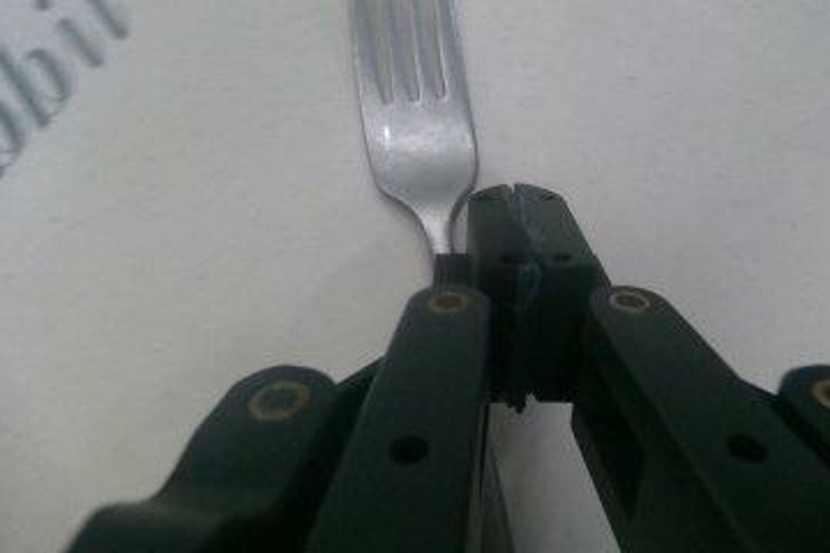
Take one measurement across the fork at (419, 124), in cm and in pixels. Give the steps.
Physical span ≈ 2.3 cm
Endpoints: (365, 132), (470, 117)
Apparent span = √((470 - 365)² + (132 - 117)²) = 106 px
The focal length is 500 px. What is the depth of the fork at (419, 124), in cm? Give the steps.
Depth = focal length × physical span / apparent span = 500 × 2.3 / 106 = 10.8 cm
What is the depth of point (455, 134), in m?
0.111
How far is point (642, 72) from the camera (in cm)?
11.8
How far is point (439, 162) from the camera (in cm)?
11.1
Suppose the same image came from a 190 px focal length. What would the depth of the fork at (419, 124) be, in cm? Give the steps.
Depth = focal length × physical span / apparent span = 190 × 2.3 / 106 = 4.1 cm
